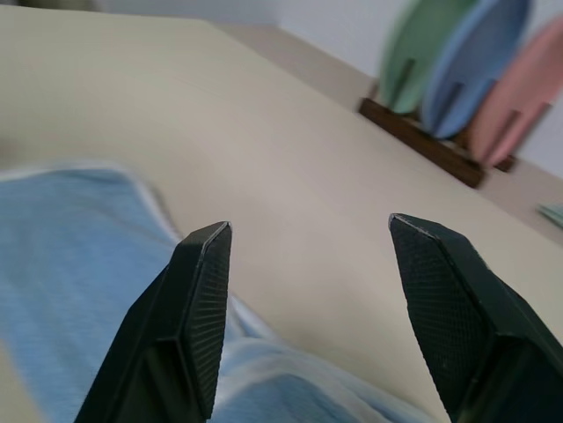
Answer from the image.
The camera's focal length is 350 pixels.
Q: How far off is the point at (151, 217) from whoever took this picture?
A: 242 millimeters
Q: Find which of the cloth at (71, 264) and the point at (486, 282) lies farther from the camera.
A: The cloth at (71, 264)
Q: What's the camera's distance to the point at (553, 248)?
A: 350 millimeters
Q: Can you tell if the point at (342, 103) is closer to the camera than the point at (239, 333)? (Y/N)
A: N
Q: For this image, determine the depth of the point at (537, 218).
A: 392 millimeters
